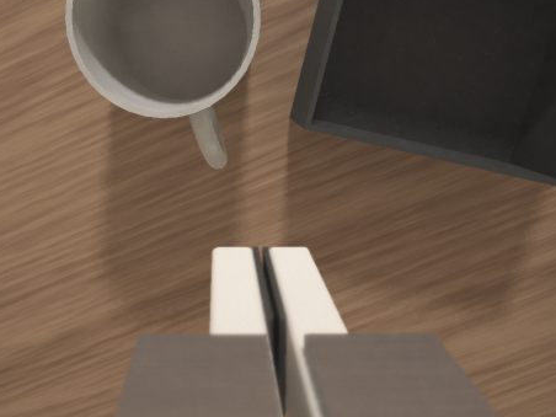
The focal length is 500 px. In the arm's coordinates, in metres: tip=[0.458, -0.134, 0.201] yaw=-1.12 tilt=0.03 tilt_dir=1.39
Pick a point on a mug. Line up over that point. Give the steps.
Mug: at (165, 22)
Going straight down, the gripper lands at: (241, 150)
Gap right in the image ≈ -0.049 m
Gap up in the image ≈ 0.085 m
Image right, in the arm's axes = (cos(yaw), sin(yaw)) = (cos(-1.12), sin(-1.12)) = (0.436, -0.900)
Image up, in the arm's axes = (-sin(yaw), cos(yaw)) = (0.900, 0.436)
Move = gap right · image right + gap up · image up = -0.049 · (0.436, -0.900) + 0.085 · (0.900, 0.436) = (0.055, 0.081) m
New position = tip + move = (0.458, -0.134) + (0.055, 0.081) = (0.513, -0.053) m
Distance to move = √(0.055² + 0.081²) = 0.098 m
Lined up already (within 0.02 m)? 0.098 ≥ 0.02, so no
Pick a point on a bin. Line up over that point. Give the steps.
Bin: at (456, 54)
Going straight down, the gripper lands at: (241, 150)
Gap right in the image ≈ 0.138 m
Gap up in the image ≈ 0.062 m
Image right, in the arm's axes = (cos(yaw), sin(yaw)) = (cos(-1.12), sin(-1.12)) = (0.436, -0.900)
Image up, in the arm's axes = (-sin(yaw), cos(yaw)) = (0.900, 0.436)
Move = gap right · image right + gap up · image up = 0.138 · (0.436, -0.900) + 0.062 · (0.900, 0.436) = (0.116, -0.097) m
New position = tip + move = (0.458, -0.134) + (0.116, -0.097) = (0.574, -0.231) m
Distance to move = √(0.116² + (-0.097)²) = 0.151 m
Lined up already (within 0.02 m)? 0.151 ≥ 0.02, so no
